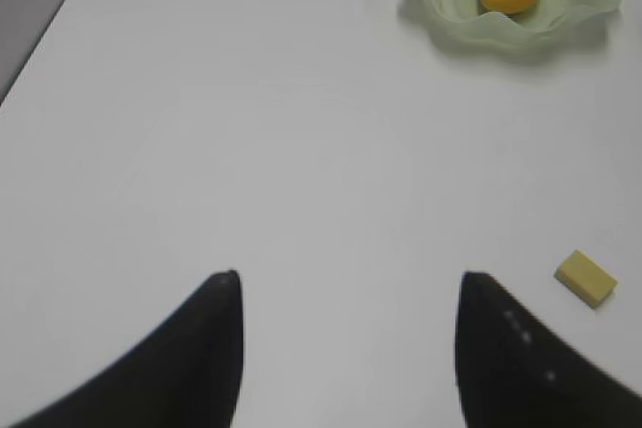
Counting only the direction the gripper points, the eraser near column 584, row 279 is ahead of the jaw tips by 229 mm.
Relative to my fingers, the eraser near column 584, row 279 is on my right.
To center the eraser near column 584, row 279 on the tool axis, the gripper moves 155 mm to the right and 134 mm down.
